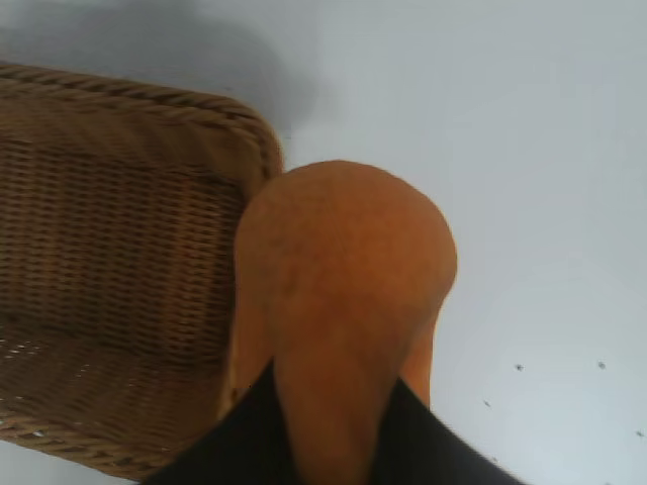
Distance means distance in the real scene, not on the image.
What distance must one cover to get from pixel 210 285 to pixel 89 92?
0.131 meters

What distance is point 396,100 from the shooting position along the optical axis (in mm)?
329

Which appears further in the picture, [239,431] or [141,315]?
[141,315]

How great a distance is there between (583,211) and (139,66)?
295 millimetres

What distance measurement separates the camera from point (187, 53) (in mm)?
338

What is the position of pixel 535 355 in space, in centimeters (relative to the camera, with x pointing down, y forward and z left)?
(7.5, 31.7, -12.6)

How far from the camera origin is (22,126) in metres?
0.310

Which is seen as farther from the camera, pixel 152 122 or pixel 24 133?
pixel 24 133

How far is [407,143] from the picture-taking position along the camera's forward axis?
1.075 feet

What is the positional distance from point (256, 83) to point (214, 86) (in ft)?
0.088

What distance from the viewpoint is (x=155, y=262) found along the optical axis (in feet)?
1.081

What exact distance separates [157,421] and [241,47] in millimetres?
231

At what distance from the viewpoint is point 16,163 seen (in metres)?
0.338

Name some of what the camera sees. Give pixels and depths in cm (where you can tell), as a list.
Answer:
- basket [131, 162]: 32.8 cm
- table [526, 153]: 32.1 cm
- orange [344, 302]

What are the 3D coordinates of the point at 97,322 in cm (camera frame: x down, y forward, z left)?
(5.8, 33.2, 14.6)

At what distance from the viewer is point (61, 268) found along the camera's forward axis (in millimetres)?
335

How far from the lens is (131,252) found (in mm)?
331

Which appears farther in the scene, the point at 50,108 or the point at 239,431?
the point at 50,108
